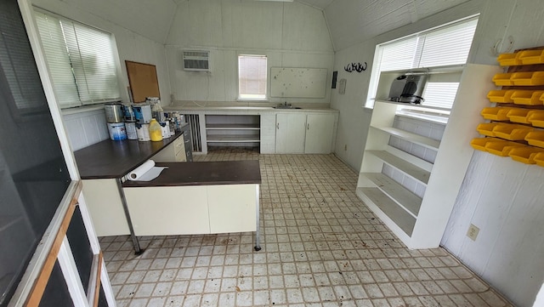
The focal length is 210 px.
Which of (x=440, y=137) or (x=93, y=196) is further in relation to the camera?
(x=440, y=137)

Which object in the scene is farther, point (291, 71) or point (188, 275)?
point (291, 71)

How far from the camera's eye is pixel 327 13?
13.7 feet

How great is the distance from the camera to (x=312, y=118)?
450cm

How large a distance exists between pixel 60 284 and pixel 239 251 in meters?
1.33

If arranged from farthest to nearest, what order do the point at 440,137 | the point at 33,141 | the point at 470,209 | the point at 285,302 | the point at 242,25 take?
the point at 242,25, the point at 440,137, the point at 470,209, the point at 285,302, the point at 33,141

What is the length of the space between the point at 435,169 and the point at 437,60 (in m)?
1.25

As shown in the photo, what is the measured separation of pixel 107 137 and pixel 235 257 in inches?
82.1

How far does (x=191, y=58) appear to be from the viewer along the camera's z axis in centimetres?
440

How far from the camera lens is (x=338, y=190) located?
308 centimetres

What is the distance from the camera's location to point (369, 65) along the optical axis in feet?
11.1

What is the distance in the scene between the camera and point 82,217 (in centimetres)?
106

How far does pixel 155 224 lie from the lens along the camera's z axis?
5.81 ft

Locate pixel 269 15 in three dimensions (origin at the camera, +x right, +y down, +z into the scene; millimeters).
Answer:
(-44, -2863, 4395)

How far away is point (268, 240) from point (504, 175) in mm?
1968

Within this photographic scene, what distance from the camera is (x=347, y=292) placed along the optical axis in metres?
1.58

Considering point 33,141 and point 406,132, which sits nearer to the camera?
point 33,141

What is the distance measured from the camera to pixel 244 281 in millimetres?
1641

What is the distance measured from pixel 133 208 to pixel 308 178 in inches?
98.4

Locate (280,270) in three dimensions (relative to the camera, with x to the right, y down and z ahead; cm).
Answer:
(7, 97, 175)

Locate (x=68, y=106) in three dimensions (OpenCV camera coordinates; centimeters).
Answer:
(-198, -46, 206)

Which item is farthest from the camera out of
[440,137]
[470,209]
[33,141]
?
[440,137]

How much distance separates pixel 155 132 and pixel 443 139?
9.32ft
